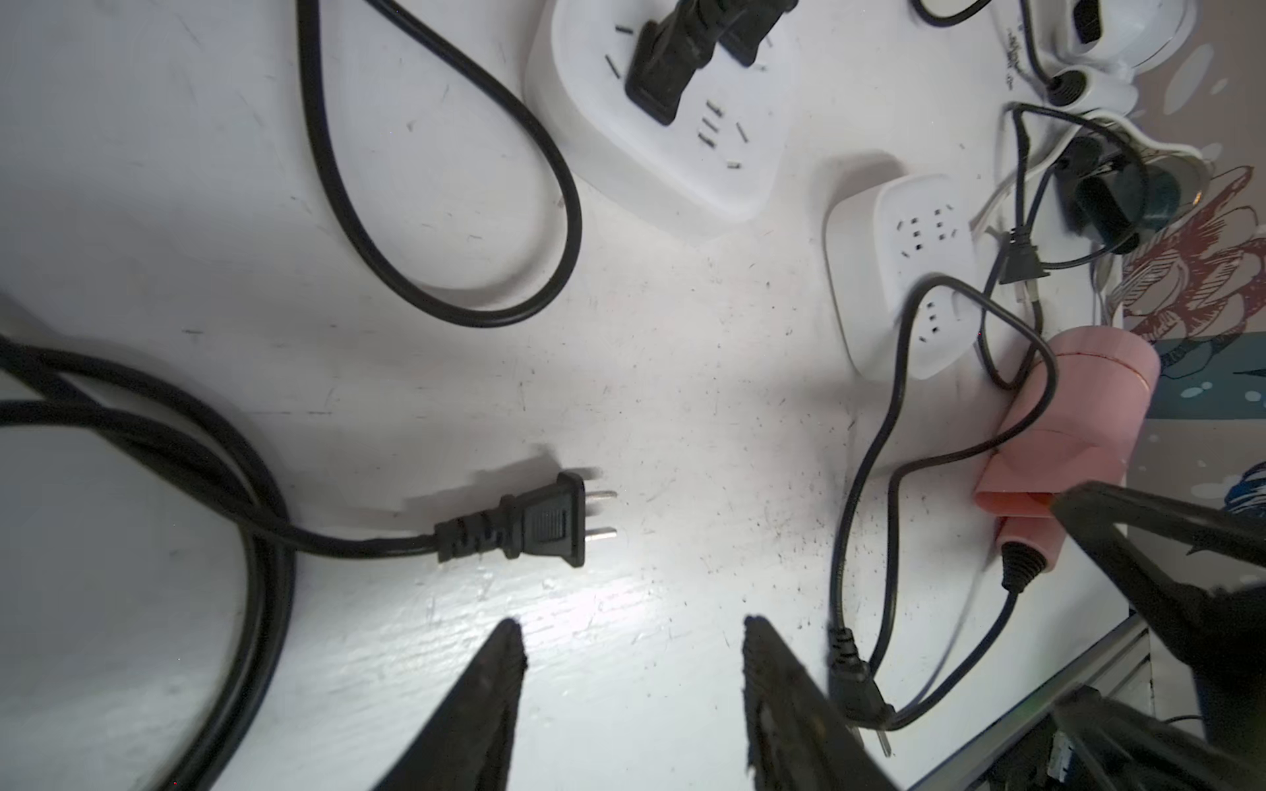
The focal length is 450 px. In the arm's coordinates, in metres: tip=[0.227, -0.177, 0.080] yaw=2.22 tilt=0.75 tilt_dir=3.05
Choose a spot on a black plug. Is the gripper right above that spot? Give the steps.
Black plug: pixel (534, 523)
Where the gripper would land: (540, 565)
Offset right in the picture ≈ -0.002 m
Offset up in the picture ≈ 0.013 m
Picture right, in the arm's axes = (cos(yaw), sin(yaw)) = (cos(2.22), sin(2.22)) = (-0.605, 0.797)
Picture up, in the arm's axes = (-sin(yaw), cos(yaw)) = (-0.797, -0.605)
Move = offset right × picture right + offset up × picture up = -0.002 × (-0.605, 0.797) + 0.013 × (-0.797, -0.605) = (-0.009, -0.009) m
Target = tip + move = (0.227, -0.177) + (-0.009, -0.009) = (0.218, -0.186) m
Distance to move = √((-0.009)² + (-0.009)²) = 0.013 m
Lined up (within 0.02 m)? 0.013 < 0.02, so yes
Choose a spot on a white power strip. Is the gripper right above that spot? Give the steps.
White power strip: pixel (688, 174)
Where the gripper would land: (540, 565)
Offset right in the picture ≈ 0.045 m
Offset up in the picture ≈ 0.122 m
Picture right, in the arm's axes = (cos(yaw), sin(yaw)) = (cos(2.22), sin(2.22)) = (-0.605, 0.797)
Picture up, in the arm's axes = (-sin(yaw), cos(yaw)) = (-0.797, -0.605)
Move = offset right × picture right + offset up × picture up = 0.045 × (-0.605, 0.797) + 0.122 × (-0.797, -0.605) = (-0.124, -0.038) m
Target = tip + move = (0.227, -0.177) + (-0.124, -0.038) = (0.103, -0.215) m
Distance to move = √((-0.124)² + (-0.038)²) = 0.130 m
Lined up (within 0.02 m)? 0.130 ≥ 0.02, so no
